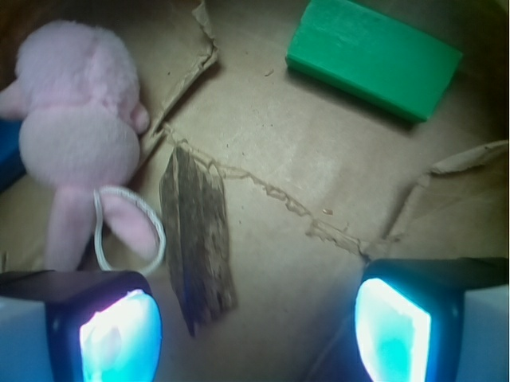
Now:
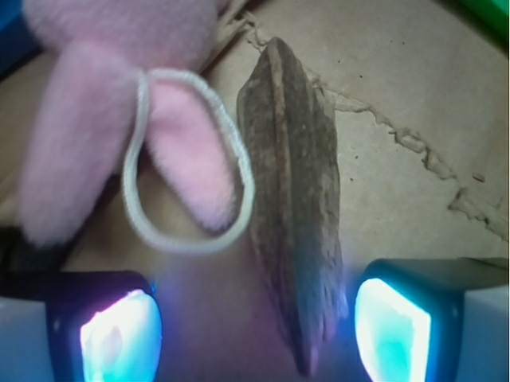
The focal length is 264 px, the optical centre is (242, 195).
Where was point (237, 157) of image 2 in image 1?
[154, 224]
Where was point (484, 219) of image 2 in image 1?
[332, 239]
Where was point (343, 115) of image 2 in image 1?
[231, 182]
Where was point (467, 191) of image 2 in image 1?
[318, 221]
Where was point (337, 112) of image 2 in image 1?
[227, 180]
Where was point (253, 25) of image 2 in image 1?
[170, 131]
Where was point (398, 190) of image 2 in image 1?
[269, 226]
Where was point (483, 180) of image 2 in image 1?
[331, 213]
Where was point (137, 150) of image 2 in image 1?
[100, 229]
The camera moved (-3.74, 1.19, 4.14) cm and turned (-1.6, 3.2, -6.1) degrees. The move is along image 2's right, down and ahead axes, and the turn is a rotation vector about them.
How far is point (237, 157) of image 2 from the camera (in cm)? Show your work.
In image 1: (154, 224)
Lens distortion: small
Corrected for the turn = (154, 224) rotated by (1.6, -3.2, 6.1) degrees = (135, 207)
Disparity in x = 135 - 237 = -102 px
Pixels from centre = 135 - 242 = -107 px
Depth = (focal length * move right - pixels from centre * move ahead) / disparity = (264 * (-3.74) - (-107) * 4.14) / (-102) = (-987.36 - (-442.98)) / (-102) = -544.38 / (-102) = 5.3 cm
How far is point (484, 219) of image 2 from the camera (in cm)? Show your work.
In image 1: (332, 239)
Lens distortion: too large to triangulate
Depth by eye: about 6.6 cm
